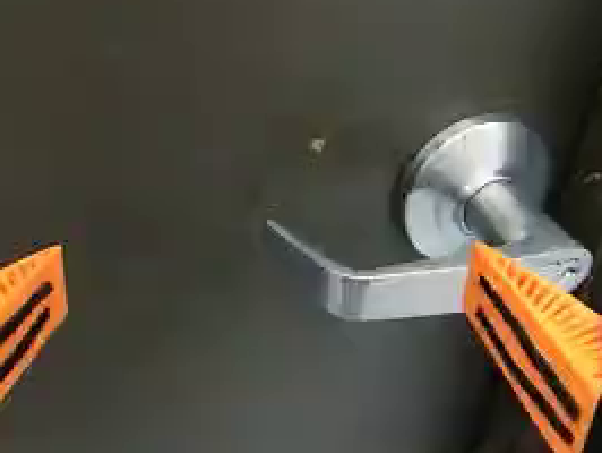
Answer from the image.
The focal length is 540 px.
The spot at pixel (x=238, y=134) or the spot at pixel (x=406, y=413), farther from camera?

the spot at pixel (x=406, y=413)

Please tell me whether the spot at pixel (x=184, y=148) or the spot at pixel (x=372, y=218) is farther from the camera.

the spot at pixel (x=372, y=218)

If you measured straight from the spot at pixel (x=238, y=134) to the spot at pixel (x=184, y=148) with a ruler, what would you get?

26 mm

If you measured from the camera, would the spot at pixel (x=252, y=55) or the spot at pixel (x=73, y=295) be closer?

the spot at pixel (x=252, y=55)

camera to the spot at pixel (x=234, y=139) distance pls

243 mm

Find the real distance, not the image one, between the spot at pixel (x=372, y=218) and the spot at pixel (x=73, y=295).

157 mm

Length of the straight line joining the spot at pixel (x=406, y=413) and the spot at pixel (x=234, y=139)?

249 mm

